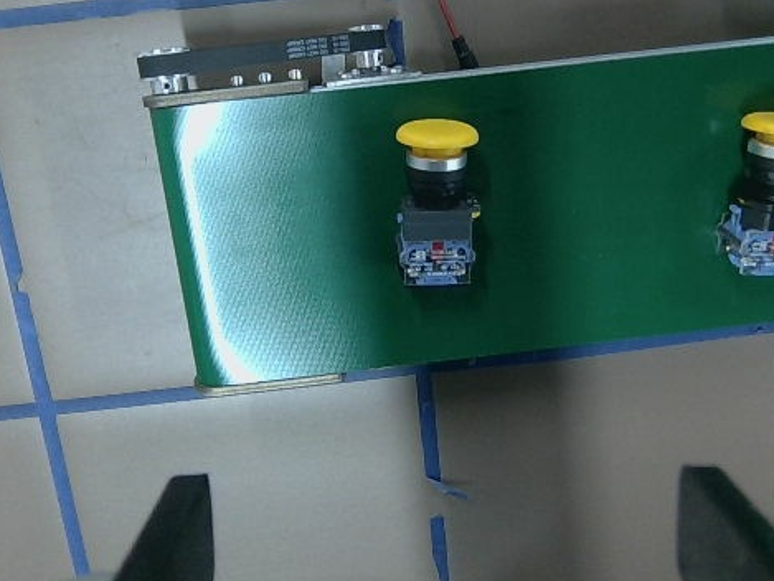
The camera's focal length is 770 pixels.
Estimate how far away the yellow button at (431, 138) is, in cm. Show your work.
Physical span ≈ 3.8 cm
Opposite edges: (396, 138), (477, 138)
Span in the image = 477 − 396 = 81 px
Depth = focal length × physical span ÷ span in the image = 770 × 3.8 ÷ 81 = 36.1 cm
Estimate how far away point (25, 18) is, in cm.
42.2
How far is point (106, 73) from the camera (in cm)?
43.2
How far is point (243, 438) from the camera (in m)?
0.494
